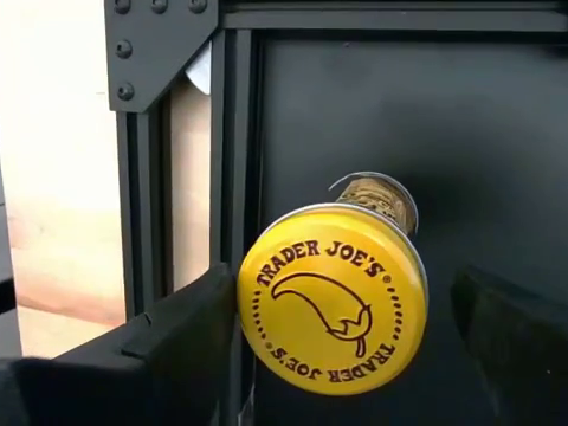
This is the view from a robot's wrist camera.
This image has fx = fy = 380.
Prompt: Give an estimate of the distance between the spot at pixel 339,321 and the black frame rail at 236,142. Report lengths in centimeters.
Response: 12.2 cm.

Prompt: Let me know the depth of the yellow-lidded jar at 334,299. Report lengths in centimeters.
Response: 8.9 cm.

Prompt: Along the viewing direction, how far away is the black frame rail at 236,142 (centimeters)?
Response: 18.9 cm.

